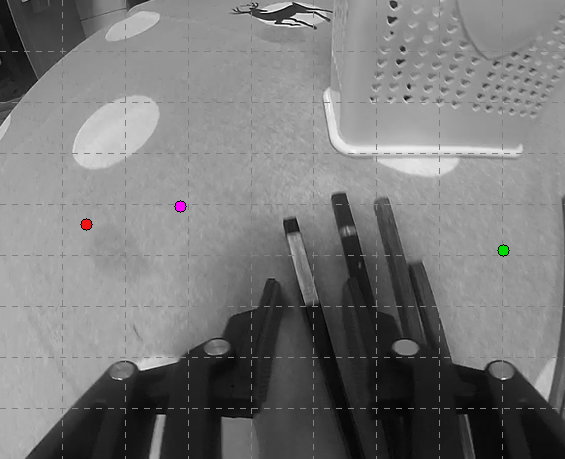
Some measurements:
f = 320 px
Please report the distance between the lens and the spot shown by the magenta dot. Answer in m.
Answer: 0.156 m
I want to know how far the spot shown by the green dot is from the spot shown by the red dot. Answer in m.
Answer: 0.223 m
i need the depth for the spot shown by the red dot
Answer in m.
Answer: 0.154 m
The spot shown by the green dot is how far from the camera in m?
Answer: 0.135 m
